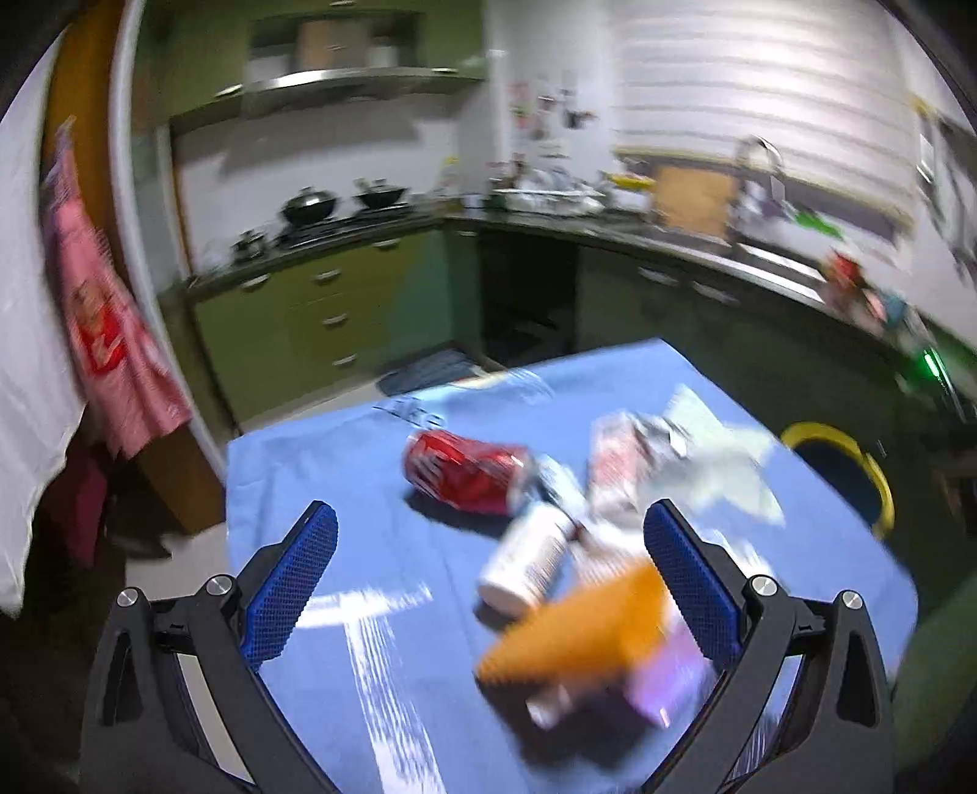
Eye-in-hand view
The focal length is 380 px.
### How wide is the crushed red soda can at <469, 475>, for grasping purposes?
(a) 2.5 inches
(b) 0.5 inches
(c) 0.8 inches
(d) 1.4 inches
a

